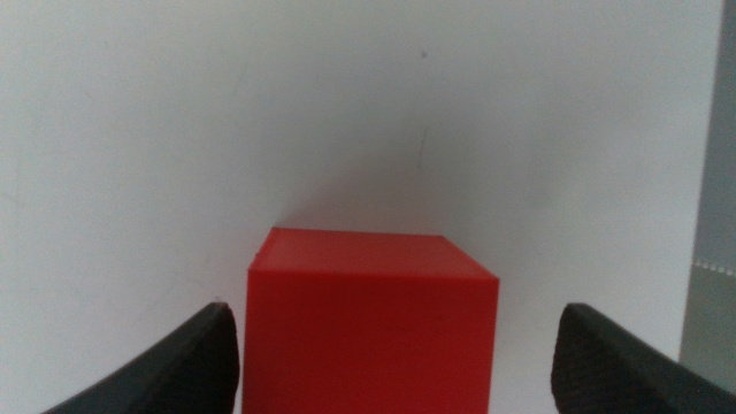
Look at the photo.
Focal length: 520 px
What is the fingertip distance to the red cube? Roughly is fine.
About 2 cm
